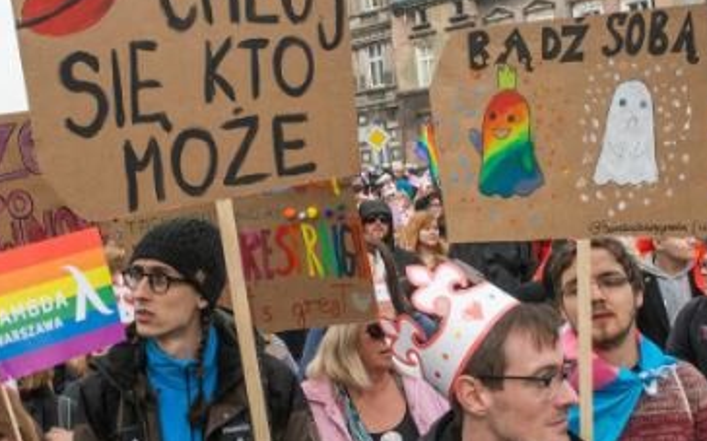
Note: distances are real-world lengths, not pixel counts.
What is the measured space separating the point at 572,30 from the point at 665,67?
306mm

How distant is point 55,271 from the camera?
324cm

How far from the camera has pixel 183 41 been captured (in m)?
3.68

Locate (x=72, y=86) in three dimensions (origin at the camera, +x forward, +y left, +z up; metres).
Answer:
(3.53, 0.74, 0.35)

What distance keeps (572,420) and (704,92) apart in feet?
3.54

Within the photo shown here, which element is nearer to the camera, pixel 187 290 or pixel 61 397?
pixel 187 290

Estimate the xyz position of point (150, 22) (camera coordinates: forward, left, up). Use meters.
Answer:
(3.64, 0.55, 0.54)

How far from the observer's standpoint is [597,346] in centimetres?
417

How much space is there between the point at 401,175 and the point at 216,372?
26537mm

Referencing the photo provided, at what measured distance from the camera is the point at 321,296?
4.51 meters

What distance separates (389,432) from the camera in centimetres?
472

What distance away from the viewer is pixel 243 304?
345 cm

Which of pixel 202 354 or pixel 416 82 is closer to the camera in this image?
pixel 202 354

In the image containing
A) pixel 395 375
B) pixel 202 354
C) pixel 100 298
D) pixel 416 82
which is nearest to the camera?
pixel 100 298

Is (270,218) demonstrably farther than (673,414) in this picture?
Yes

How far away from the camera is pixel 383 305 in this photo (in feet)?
18.1

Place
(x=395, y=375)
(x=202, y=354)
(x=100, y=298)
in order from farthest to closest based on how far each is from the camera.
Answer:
(x=395, y=375) > (x=202, y=354) > (x=100, y=298)

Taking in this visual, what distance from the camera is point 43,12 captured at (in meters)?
3.50

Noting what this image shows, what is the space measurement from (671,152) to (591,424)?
976mm

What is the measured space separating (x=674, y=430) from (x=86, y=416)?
164 centimetres

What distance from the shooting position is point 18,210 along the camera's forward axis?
5262 mm

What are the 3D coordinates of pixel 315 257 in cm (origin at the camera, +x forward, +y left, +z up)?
(448, 13, -12)

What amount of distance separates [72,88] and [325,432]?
162 cm
